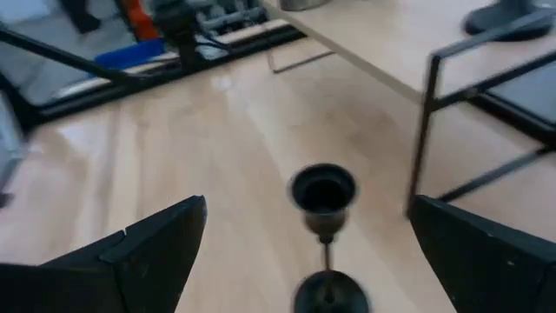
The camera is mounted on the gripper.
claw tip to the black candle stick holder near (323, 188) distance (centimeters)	3.4
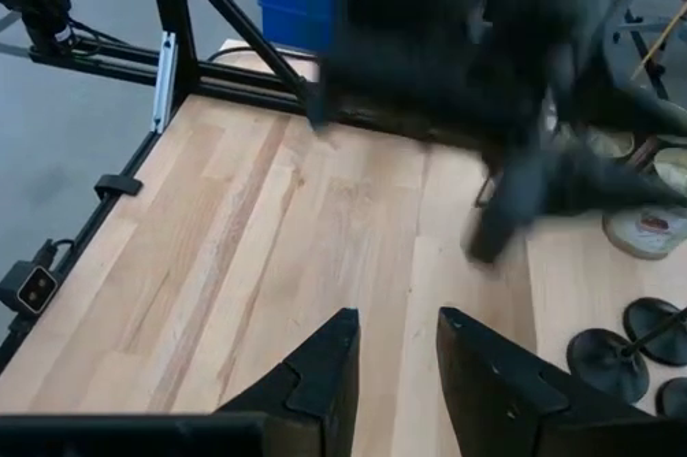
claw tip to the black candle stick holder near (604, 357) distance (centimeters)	34.7
